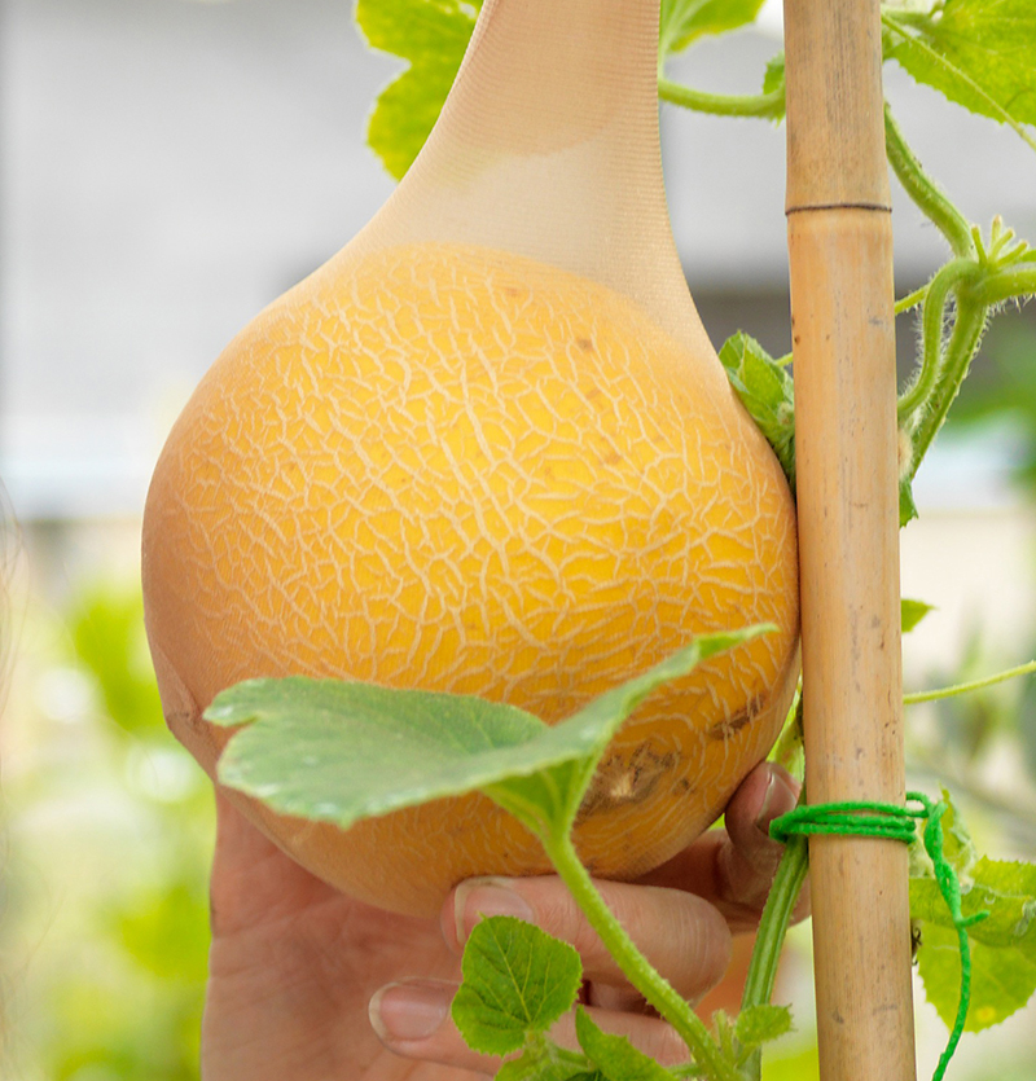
The Euclidean distance from the point at <389, 477> to the ripening yellow melon at <475, 544> measures 2.2 centimetres.
The estimated depth of the green leaf at <422, 743> from the camera is 33.8 centimetres.
Judging by eye, the ripening yellow melon at <475, 544> is 37.8 centimetres from the camera.
From where the picture was taken, the point at <935, 44> is about 46.3 centimetres away.
The distance from the point at <420, 372> to the green leaf at <422, 743> is 8.5 centimetres.
The estimated depth of the point at <483, 840> from the camera is 39.6 centimetres.
Going straight from the point at <935, 44> to the point at <483, 840> covers 21.6 centimetres.
